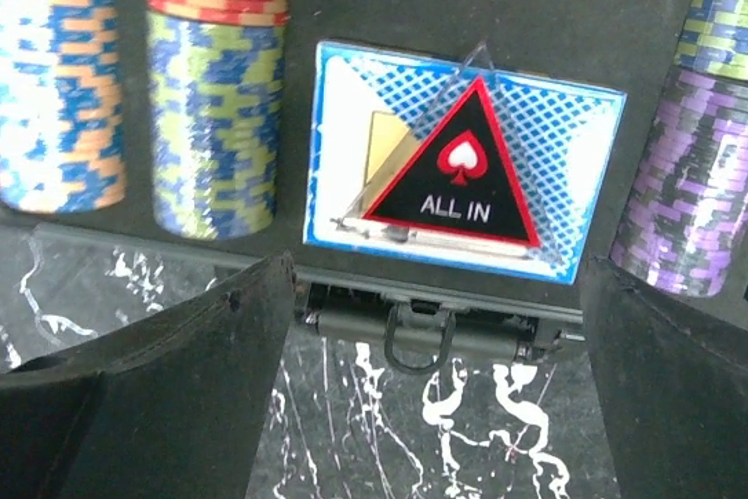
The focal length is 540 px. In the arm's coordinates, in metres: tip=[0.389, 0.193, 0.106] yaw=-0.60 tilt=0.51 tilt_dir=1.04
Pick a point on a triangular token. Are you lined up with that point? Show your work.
Triangular token: pixel (459, 186)
Where the gripper would land: (437, 237)
Offset right in the picture ≈ 0.006 m
Offset up in the picture ≈ 0.018 m
Picture right, in the arm's axes = (cos(yaw), sin(yaw)) = (cos(-0.60), sin(-0.60)) = (0.825, -0.565)
Picture up, in the arm's axes = (-sin(yaw), cos(yaw)) = (0.565, 0.825)
Move = offset right × picture right + offset up × picture up = 0.006 × (0.825, -0.565) + 0.018 × (0.565, 0.825) = (0.015, 0.011) m
Goal = tip + move = (0.389, 0.193) + (0.015, 0.011) = (0.404, 0.204) m
Length of the move = √(0.015² + 0.011²) = 0.019 m
Lined up (within 0.02 m)? 0.019 < 0.02, so yes
